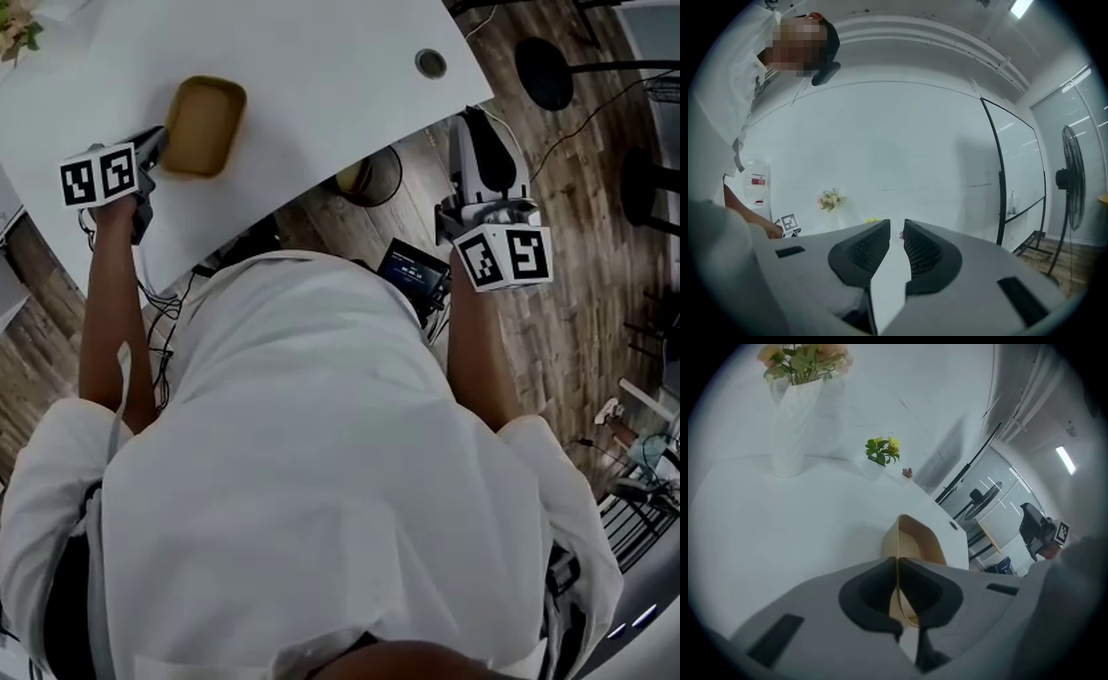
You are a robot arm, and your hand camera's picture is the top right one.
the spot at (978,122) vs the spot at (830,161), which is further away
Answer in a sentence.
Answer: It's the spot at (978,122).
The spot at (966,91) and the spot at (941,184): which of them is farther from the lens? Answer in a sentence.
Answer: The spot at (966,91) is more distant.
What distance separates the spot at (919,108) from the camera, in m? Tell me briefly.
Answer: Close to 0.812m.
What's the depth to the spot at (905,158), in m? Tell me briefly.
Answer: Looks like 0.720m.
